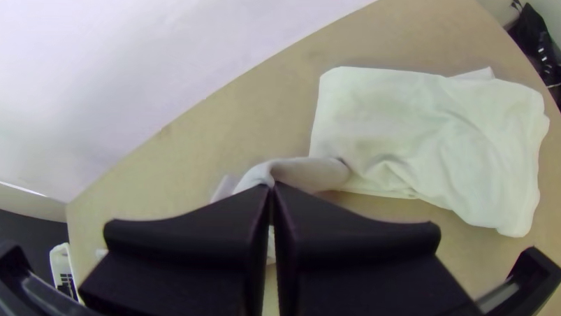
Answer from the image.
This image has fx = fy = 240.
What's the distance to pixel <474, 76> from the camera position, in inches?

It's 7.7 in away.

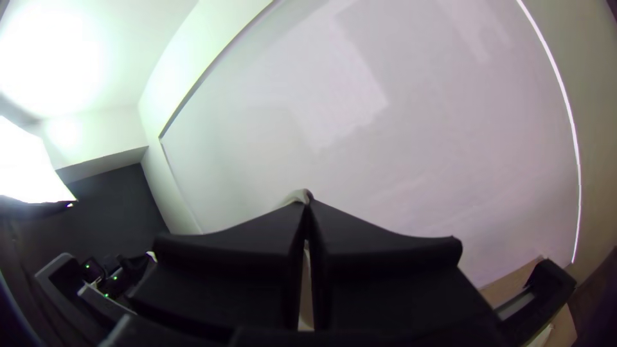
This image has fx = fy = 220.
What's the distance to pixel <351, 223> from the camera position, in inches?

It's 2.5 in away.

